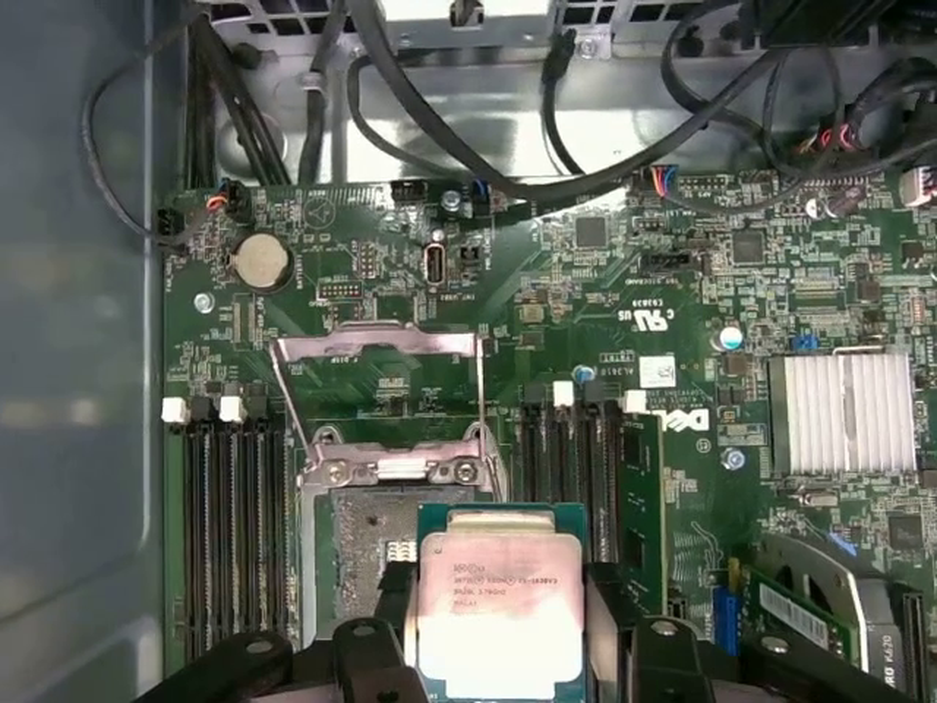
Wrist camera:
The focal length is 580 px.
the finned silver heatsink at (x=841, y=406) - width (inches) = 2
